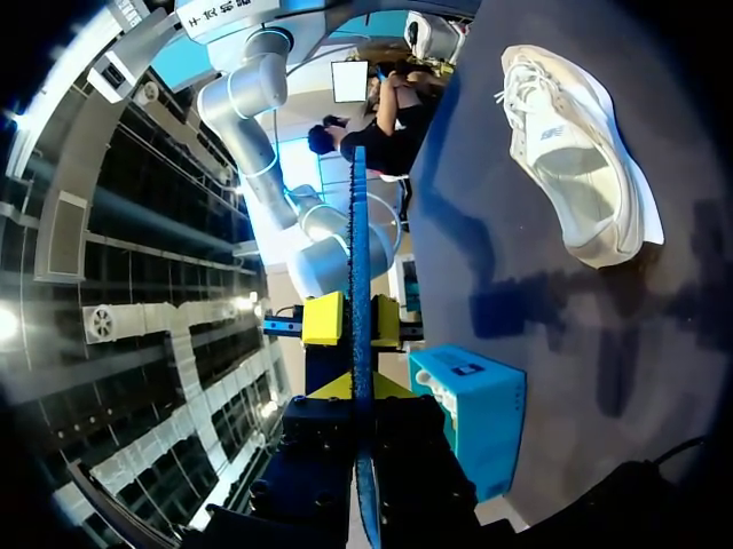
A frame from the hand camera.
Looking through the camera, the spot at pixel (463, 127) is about 42 centimeters away.
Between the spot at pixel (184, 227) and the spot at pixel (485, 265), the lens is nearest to the spot at pixel (485, 265).
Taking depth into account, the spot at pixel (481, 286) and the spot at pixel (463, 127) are 36 centimeters apart.
